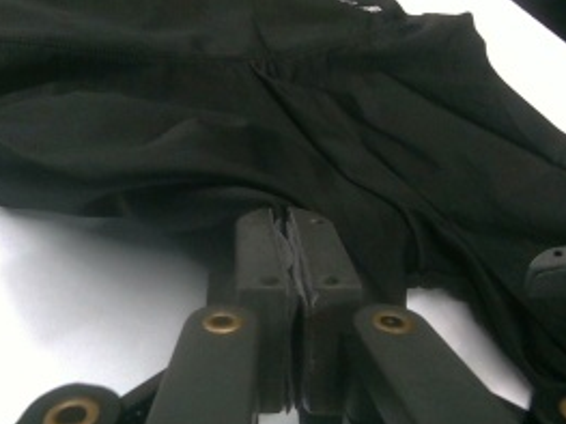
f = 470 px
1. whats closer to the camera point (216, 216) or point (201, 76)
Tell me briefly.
Weighing point (216, 216) against point (201, 76) for camera distance, the nearer is point (216, 216).
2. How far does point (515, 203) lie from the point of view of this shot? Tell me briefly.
The depth of point (515, 203) is 278 mm.
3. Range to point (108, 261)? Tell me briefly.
From where the picture was taken, point (108, 261) is about 176 mm away.
